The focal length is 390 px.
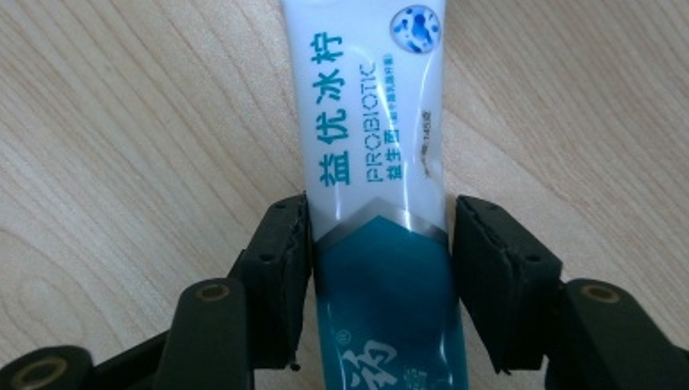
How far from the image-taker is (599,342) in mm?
54

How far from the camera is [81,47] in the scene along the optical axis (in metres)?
0.112

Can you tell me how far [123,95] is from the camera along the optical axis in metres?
0.111

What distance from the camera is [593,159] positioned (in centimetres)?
10.8

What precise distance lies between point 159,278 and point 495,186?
0.327 ft

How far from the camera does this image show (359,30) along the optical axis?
92mm

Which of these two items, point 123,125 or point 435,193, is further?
point 123,125

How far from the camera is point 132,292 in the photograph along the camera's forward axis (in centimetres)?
11.1

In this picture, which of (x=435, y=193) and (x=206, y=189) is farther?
(x=206, y=189)

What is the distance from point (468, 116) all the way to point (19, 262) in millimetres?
136

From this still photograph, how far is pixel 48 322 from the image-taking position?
0.112 meters

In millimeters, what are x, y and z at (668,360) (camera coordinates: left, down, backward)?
(-44, 22, -51)

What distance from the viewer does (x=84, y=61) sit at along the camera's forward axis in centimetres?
11.2

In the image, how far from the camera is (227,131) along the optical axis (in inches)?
4.34

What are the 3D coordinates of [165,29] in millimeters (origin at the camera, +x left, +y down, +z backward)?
(51, -47, -111)

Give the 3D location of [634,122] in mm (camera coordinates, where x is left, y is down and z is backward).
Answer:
(-82, -21, -107)

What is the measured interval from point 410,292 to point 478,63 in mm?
69

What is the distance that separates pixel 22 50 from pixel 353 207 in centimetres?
11.0

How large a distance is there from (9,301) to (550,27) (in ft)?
0.570
